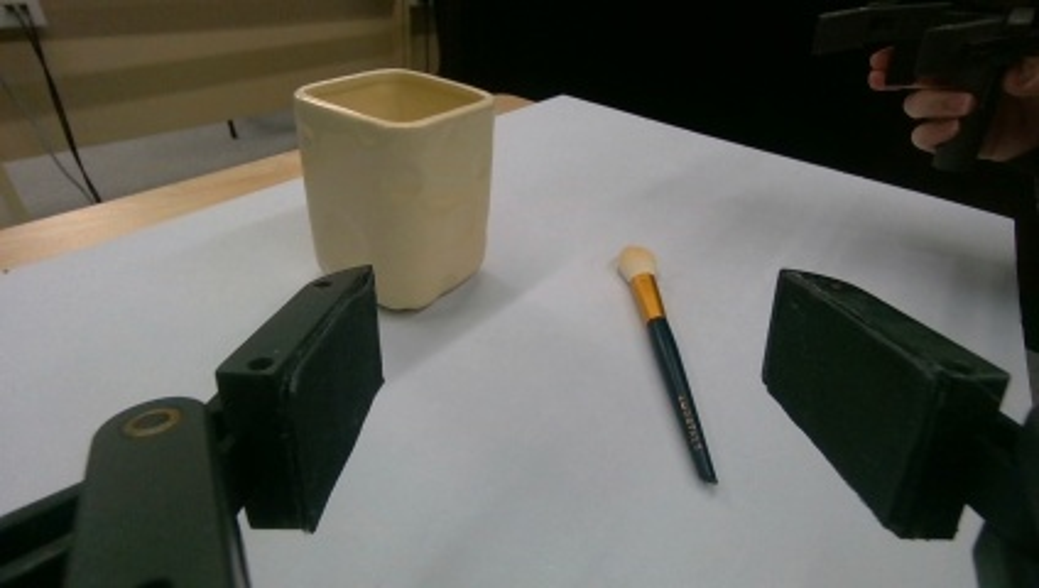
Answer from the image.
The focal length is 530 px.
Question: Is the cup at column 395, row 126's width under 17 cm? Write 1 for yes and 0 for no.
Answer: 1

Question: Give me the longest visible dimension of the cup at column 395, row 126.
Answer: 14.0 cm

Question: Estimate depth: the cup at column 395, row 126.
Answer: 23.7 cm

